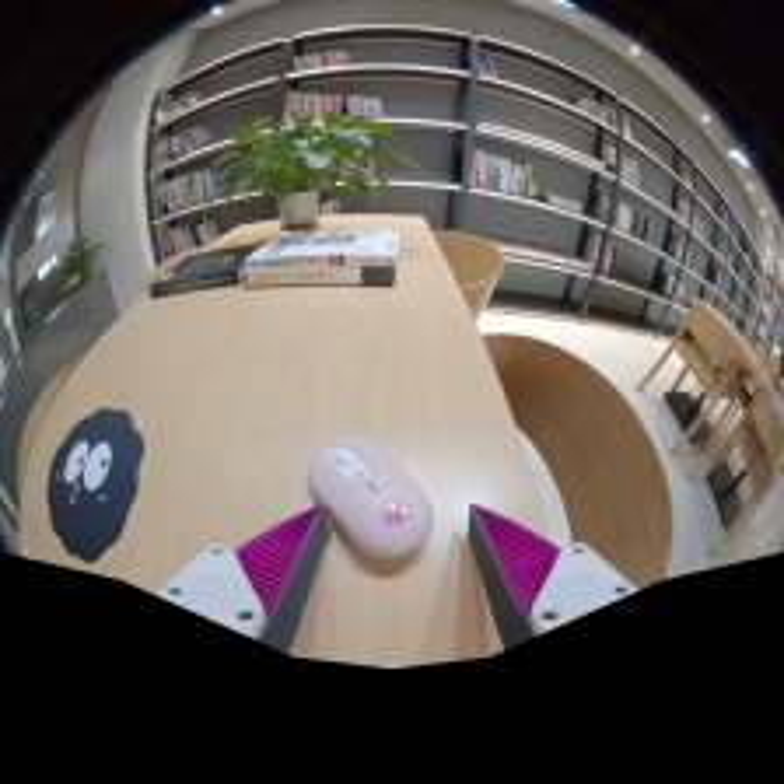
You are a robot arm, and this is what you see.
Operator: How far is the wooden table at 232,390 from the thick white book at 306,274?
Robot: ~10.3 in
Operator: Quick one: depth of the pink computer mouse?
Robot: ~6.9 in
